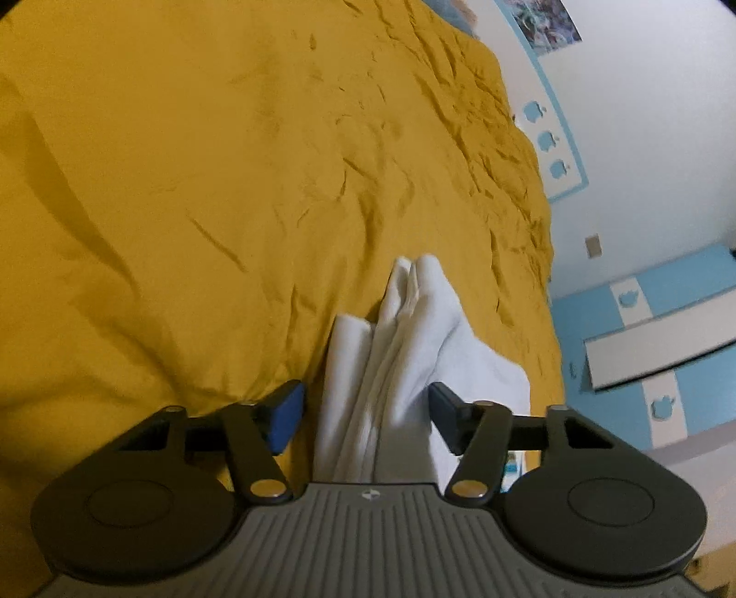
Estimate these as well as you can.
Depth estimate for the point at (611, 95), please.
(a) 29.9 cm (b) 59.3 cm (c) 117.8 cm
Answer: (c) 117.8 cm
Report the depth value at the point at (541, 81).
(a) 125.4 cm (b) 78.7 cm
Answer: (a) 125.4 cm
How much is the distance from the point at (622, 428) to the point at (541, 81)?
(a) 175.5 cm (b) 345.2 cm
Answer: (a) 175.5 cm
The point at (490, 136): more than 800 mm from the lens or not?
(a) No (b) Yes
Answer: (b) Yes
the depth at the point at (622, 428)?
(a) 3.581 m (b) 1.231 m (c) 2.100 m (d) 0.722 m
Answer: (b) 1.231 m
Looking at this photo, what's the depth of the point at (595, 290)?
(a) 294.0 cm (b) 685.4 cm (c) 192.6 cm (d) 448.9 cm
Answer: (c) 192.6 cm
